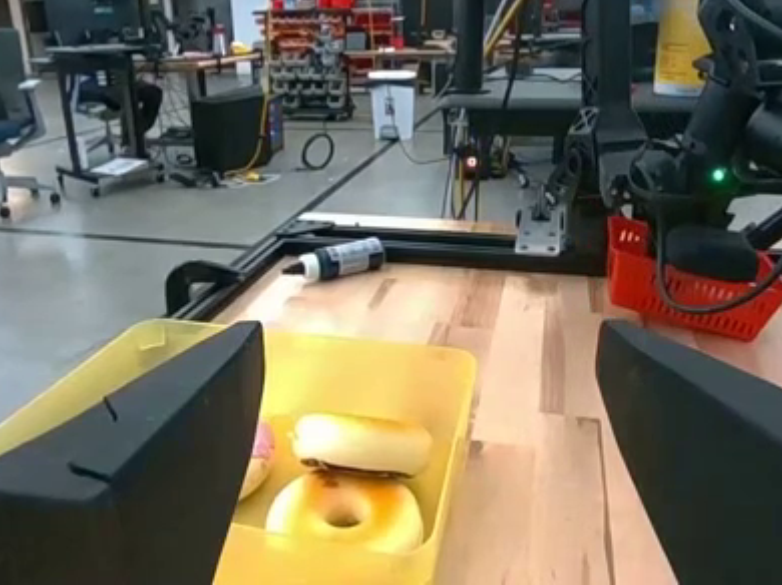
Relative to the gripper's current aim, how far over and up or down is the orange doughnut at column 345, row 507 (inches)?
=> I'd say 1.1 inches to the left and 8.0 inches down.
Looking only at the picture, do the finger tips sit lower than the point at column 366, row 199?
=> Yes.
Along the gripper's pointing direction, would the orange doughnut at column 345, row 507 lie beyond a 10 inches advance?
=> No.
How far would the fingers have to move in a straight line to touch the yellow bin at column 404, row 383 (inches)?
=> Around 13.8 inches, I'd say.
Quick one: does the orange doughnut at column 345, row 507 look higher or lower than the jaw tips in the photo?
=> In the photo, the orange doughnut at column 345, row 507 appears lower than the jaw tips.
